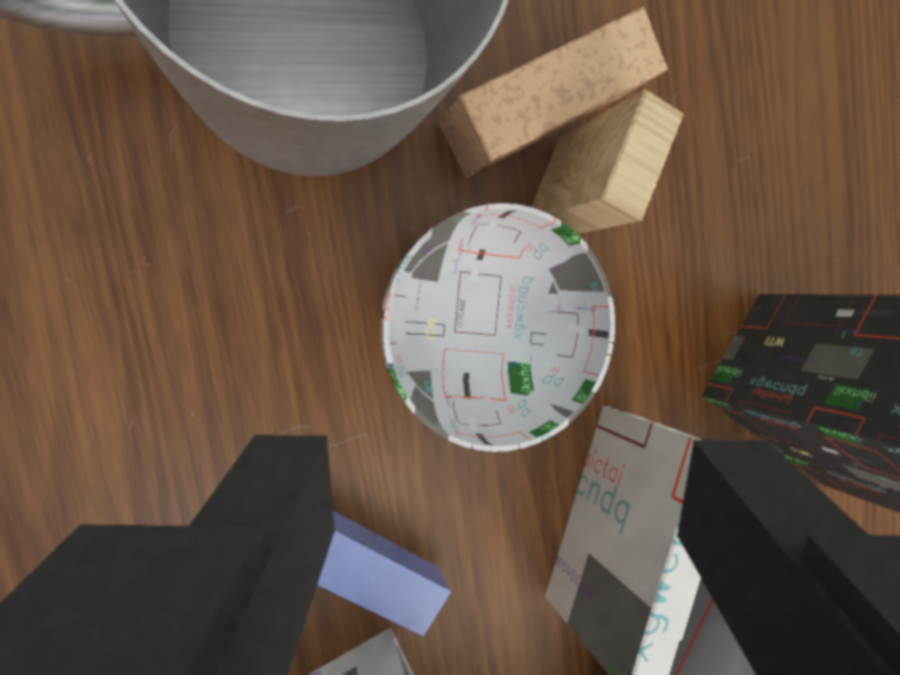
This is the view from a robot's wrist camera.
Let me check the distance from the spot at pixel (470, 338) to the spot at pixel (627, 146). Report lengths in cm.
8.7
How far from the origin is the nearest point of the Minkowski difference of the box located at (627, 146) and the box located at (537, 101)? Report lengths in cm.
0.3
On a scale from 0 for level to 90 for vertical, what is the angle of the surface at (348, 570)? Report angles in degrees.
0
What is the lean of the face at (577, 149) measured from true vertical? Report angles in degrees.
0
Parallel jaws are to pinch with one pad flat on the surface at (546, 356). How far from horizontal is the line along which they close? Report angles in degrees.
44
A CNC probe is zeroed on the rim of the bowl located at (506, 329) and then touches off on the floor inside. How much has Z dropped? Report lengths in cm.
3.2
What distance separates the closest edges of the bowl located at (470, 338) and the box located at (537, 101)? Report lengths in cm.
1.6
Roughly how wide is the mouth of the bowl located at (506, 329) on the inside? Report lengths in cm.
7.8
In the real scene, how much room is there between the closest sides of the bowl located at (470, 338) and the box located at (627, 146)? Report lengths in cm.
0.6
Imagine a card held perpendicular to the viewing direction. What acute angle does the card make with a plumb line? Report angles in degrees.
73
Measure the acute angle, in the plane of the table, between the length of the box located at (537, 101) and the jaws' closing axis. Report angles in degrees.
29
